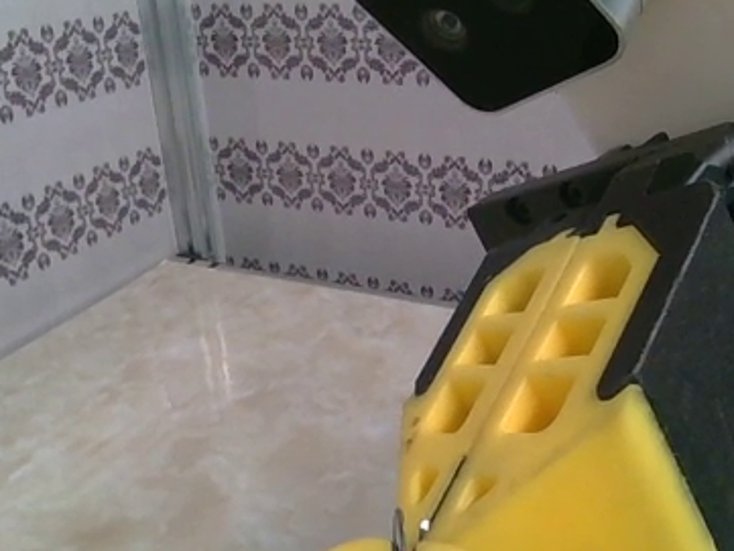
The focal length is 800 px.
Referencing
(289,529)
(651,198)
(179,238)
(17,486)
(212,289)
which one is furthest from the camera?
(179,238)

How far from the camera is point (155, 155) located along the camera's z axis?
84.0 cm

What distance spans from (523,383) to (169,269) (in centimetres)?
72.0

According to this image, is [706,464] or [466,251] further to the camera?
[466,251]

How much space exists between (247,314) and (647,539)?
616mm

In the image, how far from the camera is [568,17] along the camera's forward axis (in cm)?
12.7

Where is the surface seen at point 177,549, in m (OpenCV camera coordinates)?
(-0.104, 0.151, 0.440)

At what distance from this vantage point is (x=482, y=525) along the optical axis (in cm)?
10.5

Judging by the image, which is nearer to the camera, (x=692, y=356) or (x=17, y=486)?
(x=692, y=356)

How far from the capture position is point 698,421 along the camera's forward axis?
4.10 inches

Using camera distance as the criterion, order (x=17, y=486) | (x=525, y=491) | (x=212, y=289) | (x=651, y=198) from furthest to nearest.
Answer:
(x=212, y=289) → (x=17, y=486) → (x=651, y=198) → (x=525, y=491)

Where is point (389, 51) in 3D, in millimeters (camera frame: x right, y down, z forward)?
(21, -200, 723)

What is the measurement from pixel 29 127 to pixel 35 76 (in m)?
0.044

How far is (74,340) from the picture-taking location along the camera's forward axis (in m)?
0.675

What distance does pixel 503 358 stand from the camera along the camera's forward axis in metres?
0.129

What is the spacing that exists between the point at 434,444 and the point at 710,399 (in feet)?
0.140

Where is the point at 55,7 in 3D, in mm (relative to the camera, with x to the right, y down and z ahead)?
(-268, -232, 703)

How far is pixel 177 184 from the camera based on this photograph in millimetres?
861

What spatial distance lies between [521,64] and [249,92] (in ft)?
2.297

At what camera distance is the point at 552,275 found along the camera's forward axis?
13.4cm

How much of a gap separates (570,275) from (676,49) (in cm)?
4.6

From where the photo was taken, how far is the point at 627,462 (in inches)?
3.90

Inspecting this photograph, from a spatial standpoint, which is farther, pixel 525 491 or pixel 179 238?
pixel 179 238
